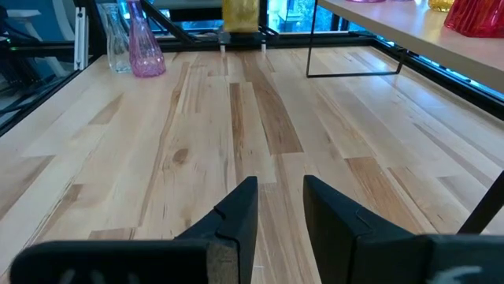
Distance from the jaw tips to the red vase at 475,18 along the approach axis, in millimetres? 140
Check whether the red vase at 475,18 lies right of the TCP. Yes.
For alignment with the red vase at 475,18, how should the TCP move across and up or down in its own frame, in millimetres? right: 172, up: 78
